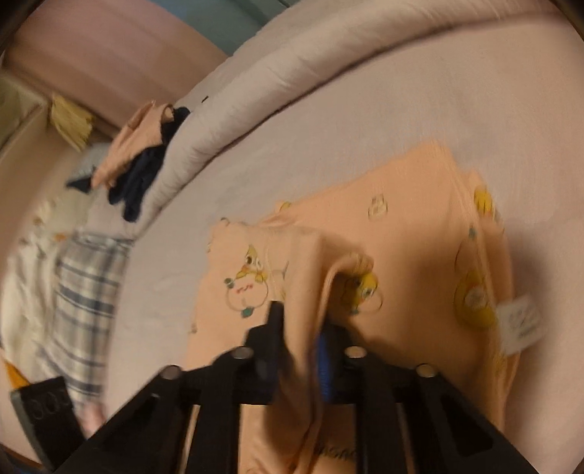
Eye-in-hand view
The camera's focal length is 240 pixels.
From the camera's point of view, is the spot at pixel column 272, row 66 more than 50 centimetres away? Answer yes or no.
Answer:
no
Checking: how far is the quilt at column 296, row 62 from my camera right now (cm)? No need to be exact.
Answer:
18 centimetres
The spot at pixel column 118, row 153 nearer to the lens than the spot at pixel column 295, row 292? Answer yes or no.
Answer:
no
